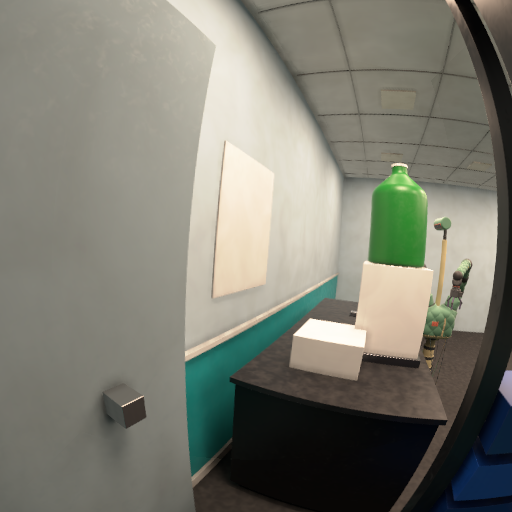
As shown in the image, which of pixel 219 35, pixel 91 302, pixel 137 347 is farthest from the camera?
pixel 219 35

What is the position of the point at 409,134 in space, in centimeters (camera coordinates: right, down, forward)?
(202.5, -160.3, 274.6)

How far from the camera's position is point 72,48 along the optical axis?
1.012 ft

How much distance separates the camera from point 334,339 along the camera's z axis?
46.11 inches

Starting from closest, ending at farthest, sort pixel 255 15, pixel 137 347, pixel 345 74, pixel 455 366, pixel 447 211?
pixel 137 347 → pixel 255 15 → pixel 345 74 → pixel 455 366 → pixel 447 211

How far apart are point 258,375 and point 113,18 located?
1397 mm

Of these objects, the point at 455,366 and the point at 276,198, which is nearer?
the point at 276,198

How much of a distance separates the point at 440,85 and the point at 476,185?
3.68 meters

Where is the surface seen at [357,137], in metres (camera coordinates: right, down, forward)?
(1.434, -1.674, 3.212)

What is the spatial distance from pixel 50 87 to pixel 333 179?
4.31 m

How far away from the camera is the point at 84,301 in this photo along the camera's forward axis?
0.45 m

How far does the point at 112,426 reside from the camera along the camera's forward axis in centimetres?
49.7

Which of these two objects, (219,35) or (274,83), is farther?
(274,83)

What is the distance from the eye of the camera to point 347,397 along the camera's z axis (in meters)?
0.94

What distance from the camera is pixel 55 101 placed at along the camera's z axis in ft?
1.06

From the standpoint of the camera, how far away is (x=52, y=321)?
1.254ft

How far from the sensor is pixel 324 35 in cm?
139.7

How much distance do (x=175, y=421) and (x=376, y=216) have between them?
1.40 meters

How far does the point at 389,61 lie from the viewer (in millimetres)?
1518

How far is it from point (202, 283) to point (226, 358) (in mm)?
522

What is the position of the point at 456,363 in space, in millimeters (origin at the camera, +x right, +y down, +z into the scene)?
(2951, 1582, 2784)

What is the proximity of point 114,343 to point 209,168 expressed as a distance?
88.0 cm

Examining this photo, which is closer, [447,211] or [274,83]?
[274,83]
